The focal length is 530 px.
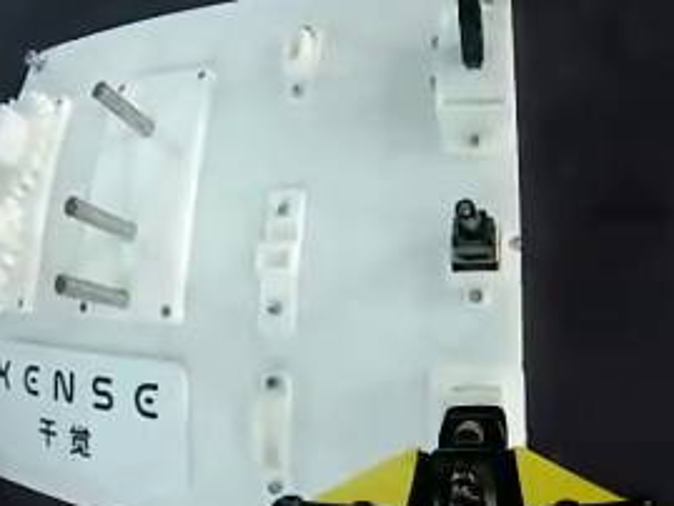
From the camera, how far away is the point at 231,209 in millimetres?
228

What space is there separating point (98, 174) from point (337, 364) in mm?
155

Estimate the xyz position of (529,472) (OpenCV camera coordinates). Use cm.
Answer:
(3.7, 4.5, 9.7)

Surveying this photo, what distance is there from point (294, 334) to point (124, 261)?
90 mm

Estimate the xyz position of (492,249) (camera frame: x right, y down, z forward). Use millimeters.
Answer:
(53, -1, 175)

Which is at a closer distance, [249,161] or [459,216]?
[459,216]

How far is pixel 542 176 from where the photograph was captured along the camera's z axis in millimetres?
204

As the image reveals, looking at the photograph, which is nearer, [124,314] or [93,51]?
[124,314]

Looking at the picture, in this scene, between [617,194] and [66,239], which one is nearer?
[617,194]

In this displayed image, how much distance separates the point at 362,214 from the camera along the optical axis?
8.34 inches

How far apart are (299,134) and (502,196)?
0.091 meters

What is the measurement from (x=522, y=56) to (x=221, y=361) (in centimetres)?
18.6

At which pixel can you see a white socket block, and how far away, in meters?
(472,384), 0.187 meters

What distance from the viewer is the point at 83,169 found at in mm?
259

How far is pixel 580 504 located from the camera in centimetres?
8.1

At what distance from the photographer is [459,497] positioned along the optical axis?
10.8 cm

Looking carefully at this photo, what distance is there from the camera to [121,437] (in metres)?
0.220

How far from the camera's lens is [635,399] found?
17.6cm
